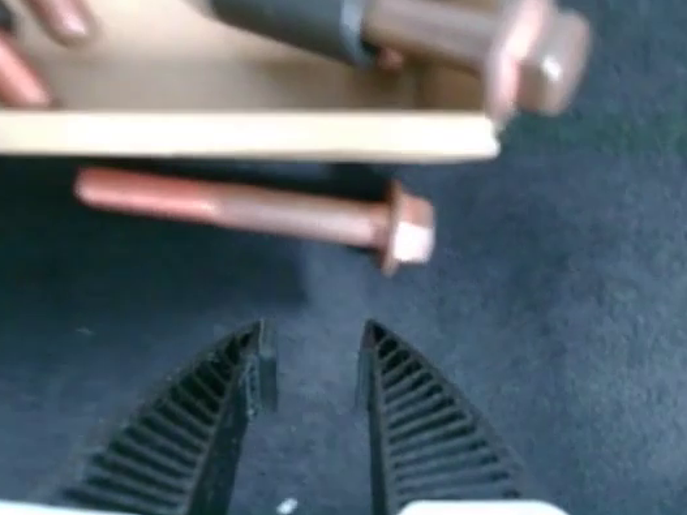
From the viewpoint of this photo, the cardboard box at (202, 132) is 9.0 cm away.
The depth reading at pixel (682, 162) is 14.6 cm.
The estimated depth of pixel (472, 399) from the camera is 14.5 cm.
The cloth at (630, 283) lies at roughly 14.8 cm from the camera.
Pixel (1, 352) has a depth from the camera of 12.6 cm.
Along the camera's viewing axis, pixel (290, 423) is 13.8 cm out.
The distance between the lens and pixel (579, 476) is 15.2 cm.
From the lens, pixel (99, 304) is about 12.9 cm away.
